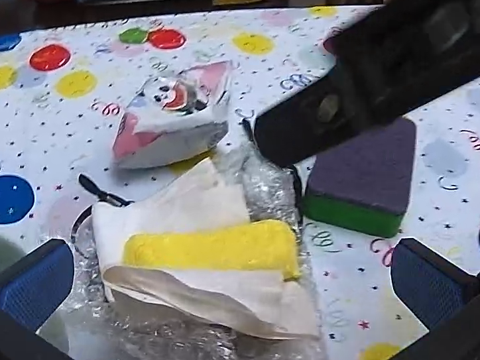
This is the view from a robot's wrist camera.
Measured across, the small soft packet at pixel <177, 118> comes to 77 mm.
